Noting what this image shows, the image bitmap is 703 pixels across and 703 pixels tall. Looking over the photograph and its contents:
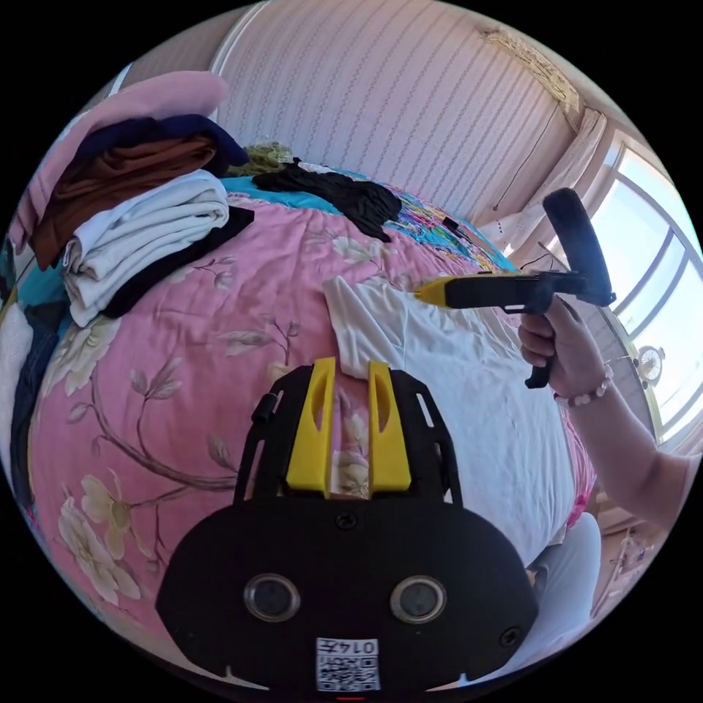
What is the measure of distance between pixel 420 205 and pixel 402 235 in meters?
0.845

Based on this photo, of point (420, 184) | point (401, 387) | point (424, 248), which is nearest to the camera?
point (401, 387)

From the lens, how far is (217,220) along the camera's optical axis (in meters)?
0.251

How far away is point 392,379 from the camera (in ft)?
0.338

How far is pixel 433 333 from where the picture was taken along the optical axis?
32.0 centimetres

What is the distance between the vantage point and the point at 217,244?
252 mm

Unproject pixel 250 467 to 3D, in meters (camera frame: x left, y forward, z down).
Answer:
(0.038, 0.063, 0.039)

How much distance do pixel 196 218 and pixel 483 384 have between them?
21.33 inches

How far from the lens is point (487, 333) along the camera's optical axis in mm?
398

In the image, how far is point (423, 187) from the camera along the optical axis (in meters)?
1.264

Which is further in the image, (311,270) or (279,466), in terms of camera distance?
(311,270)

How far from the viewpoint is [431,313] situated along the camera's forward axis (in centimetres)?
35.7

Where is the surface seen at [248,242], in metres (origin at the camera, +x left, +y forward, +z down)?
(0.181, 0.292, -0.201)

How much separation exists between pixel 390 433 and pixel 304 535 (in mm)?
48

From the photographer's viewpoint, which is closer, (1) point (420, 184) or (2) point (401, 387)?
(2) point (401, 387)

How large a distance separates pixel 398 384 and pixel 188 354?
201mm

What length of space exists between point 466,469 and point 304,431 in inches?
8.80

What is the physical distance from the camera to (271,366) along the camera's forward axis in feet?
0.625

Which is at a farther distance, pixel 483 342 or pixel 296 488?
pixel 483 342

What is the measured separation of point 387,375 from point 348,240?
397mm

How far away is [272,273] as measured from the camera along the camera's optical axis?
10.57 inches

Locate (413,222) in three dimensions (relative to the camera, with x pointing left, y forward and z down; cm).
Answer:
(-24.2, 71.6, -55.9)

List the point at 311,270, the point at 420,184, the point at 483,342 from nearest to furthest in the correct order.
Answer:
1. the point at 311,270
2. the point at 483,342
3. the point at 420,184
